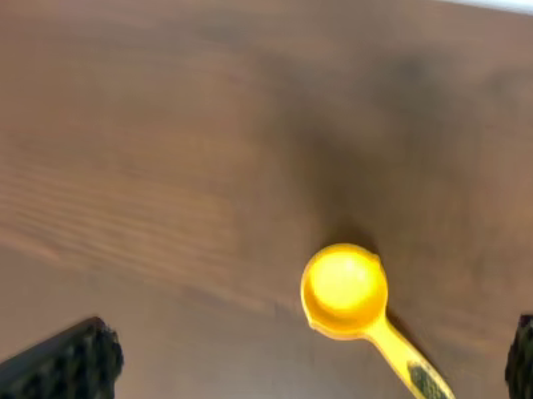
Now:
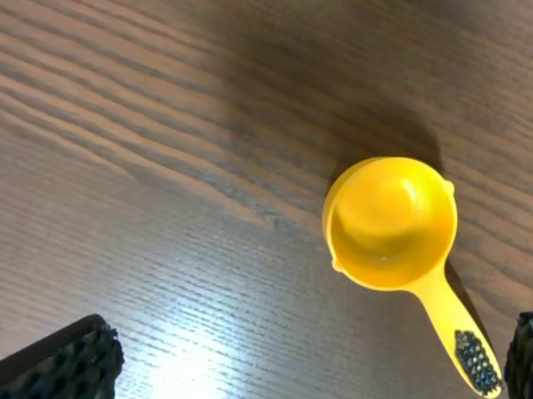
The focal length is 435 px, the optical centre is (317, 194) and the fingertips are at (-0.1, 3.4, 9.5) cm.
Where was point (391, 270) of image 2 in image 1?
[349, 324]
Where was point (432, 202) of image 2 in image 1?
[368, 272]
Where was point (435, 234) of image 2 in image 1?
[375, 294]
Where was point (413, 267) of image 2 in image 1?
[364, 320]
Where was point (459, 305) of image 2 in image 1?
[402, 343]
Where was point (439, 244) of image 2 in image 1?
[379, 300]
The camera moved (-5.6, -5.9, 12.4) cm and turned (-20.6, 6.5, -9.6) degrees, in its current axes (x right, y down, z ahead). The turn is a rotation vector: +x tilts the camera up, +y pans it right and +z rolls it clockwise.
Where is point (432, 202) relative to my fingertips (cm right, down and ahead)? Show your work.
Match in image 1: (368, 272)
Lens distortion: small
Corrected for the turn = (368, 272) rotated by (20.6, -6.5, 9.6) degrees = (318, 118)
Parallax in x = 318 - 432 = -114 px
Pixels from centre = 318 - 317 = 1 px
Depth = (focal length * move right - pixels from centre * move ahead) / parallax = (435 * (-5.6) - 1 * 12.4) / (-114) = (-2436 - 12.4) / (-114) = -2448.4 / (-114) = 21.5 cm
Right of the camera = (x - centre x) * depth / focal length = (432 - 317) * 21.5 / 435 = 5.7 cm
Down from the camera = (y - centre y) * depth / focal length = (202 - 194) * 21.5 / 435 = 0.4 cm
Offset = (right, down, depth) - fingertips = (5.7, 0.4, 21.5) - (-0.1, 3.4, 9.5) = (5.8, -3.0, 12.0) cm
Would the fingertips close on that exact spot? no
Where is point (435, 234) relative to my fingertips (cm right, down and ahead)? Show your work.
Match in image 1: (375, 294)
Lens distortion: small
Corrected for the turn = (375, 294) rotated by (20.6, -6.5, 9.6) degrees = (320, 140)
Parallax in x = 320 - 435 = -115 px
Pixels from centre = 320 - 317 = 3 px
Depth = (focal length * move right - pixels from centre * move ahead) / parallax = (435 * (-5.6) - 3 * 12.4) / (-115) = (-2436 - 37.2) / (-115) = -2473.2 / (-115) = 21.5 cm
Right of the camera = (x - centre x) * depth / focal length = (435 - 317) * 21.5 / 435 = 5.8 cm
Down from the camera = (y - centre y) * depth / focal length = (234 - 194) * 21.5 / 435 = 2.0 cm
Offset = (right, down, depth) - fingertips = (5.8, 2.0, 21.5) - (-0.1, 3.4, 9.5) = (5.9, -1.4, 12.0) cm
Would the fingertips close on that exact spot? no
